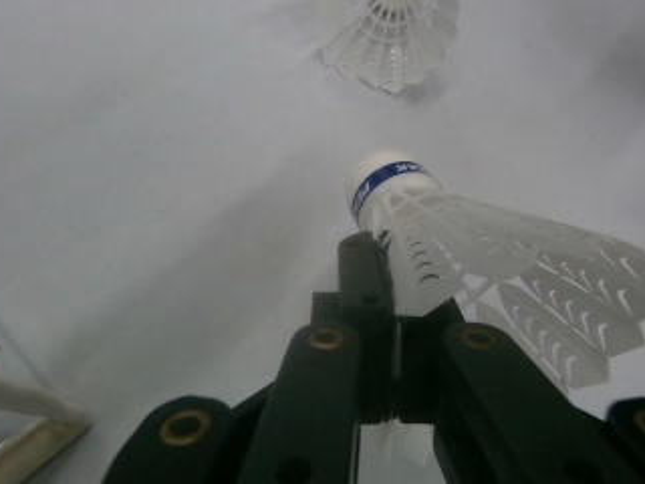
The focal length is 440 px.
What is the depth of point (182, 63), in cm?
19.0
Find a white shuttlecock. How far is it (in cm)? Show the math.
Location: (392, 35)
Edges: (323, 47), (446, 47)
Span in the image = 446 - 323 = 123 px
True span ≈ 6.0 cm
Distance from the camera = focal length · true span / span in the image = 440 · 6.0 / 123 = 21.5 cm
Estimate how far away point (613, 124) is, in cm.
25.9
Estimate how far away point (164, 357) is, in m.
0.140
